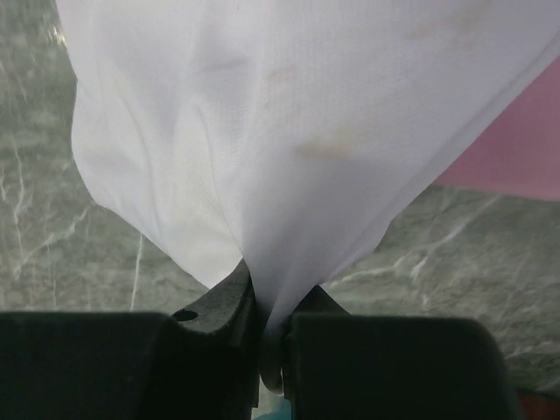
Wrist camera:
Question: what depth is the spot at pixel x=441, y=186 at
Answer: 0.230 meters

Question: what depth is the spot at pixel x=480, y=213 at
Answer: 0.237 meters

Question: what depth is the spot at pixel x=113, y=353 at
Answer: 0.032 meters

